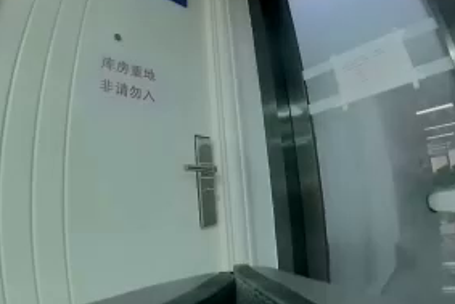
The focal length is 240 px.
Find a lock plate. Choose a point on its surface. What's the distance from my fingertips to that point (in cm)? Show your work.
Where the fingertips would meet: pixel (245, 265), depth ~ 11.0 cm
Lock plate: pixel (204, 182), depth ~ 87.5 cm
Forward = object depth - fingertip depth = 87.5 - 11.0 = 76.5 cm
Right of the fingertips ~ -9.7 cm
Down from the fingertips ~ 5.2 cm
Straight-line distance = sqrt(forward**2 + right**2 + down**2) = sqrt(76.5**2 + (-9.7)**2 + 5.2**2) = 77.3 cm
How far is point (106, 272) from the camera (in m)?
0.578
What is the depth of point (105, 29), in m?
0.699
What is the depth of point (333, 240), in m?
1.013
